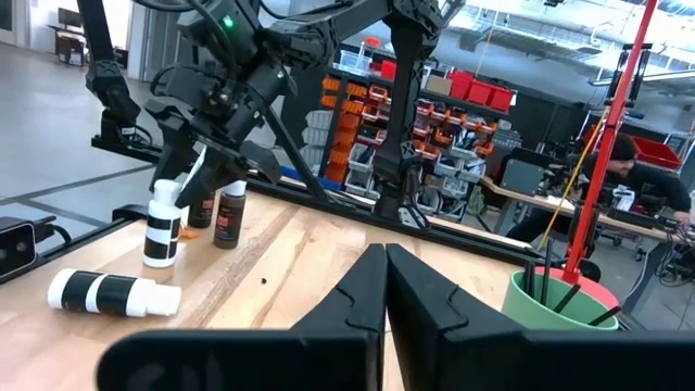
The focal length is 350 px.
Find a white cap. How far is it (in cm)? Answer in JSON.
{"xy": [165, 293], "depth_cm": 32.7}
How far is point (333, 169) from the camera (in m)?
2.614
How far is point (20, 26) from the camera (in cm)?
425.9
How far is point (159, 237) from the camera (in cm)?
38.8
